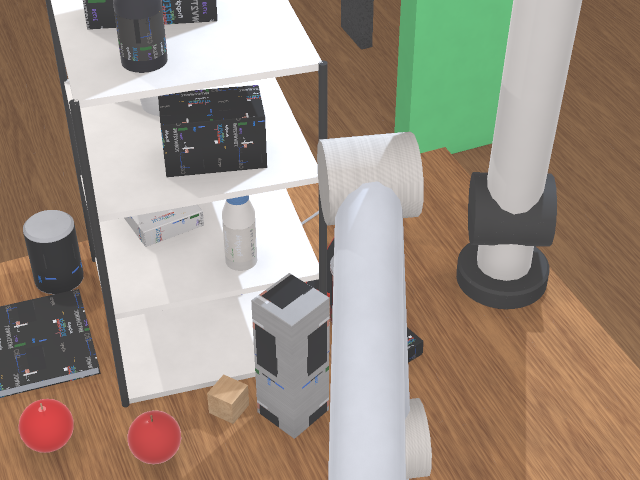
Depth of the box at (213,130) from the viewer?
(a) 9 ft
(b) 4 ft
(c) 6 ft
b
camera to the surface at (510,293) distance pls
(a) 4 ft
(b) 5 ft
b
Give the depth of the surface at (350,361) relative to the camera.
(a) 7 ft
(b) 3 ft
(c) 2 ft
b
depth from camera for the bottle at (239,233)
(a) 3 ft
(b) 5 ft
b
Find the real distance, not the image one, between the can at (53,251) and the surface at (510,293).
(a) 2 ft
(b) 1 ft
a
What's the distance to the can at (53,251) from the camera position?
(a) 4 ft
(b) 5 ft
b
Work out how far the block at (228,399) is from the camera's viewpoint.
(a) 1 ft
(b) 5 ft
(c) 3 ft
b
